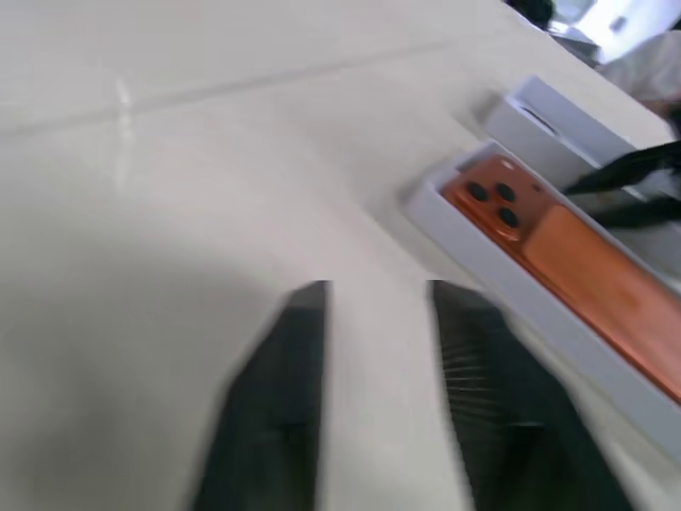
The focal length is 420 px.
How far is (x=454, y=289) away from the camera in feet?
0.295

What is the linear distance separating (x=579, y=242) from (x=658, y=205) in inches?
2.64

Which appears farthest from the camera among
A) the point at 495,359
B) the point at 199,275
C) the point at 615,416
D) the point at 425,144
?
the point at 425,144

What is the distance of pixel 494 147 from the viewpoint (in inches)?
9.68

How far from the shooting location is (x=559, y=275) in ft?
0.623

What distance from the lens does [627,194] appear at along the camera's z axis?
0.259 meters

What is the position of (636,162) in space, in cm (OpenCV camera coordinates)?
(17.5, -5.7, 24.5)

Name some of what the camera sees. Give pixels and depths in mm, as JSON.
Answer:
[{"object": "phone", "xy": [559, 240], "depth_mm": 208}]

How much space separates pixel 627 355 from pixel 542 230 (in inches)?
2.62

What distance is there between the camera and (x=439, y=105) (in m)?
0.301

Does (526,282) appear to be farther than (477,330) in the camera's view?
Yes

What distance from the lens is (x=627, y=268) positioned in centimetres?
22.0

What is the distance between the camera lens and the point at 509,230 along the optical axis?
0.194 m

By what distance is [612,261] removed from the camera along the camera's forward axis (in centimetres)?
21.8

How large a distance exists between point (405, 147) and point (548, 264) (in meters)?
0.103

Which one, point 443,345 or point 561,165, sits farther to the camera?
point 561,165

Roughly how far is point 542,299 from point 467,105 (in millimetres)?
196

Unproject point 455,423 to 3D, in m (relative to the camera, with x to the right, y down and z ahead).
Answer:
(0.022, 0.031, 0.078)
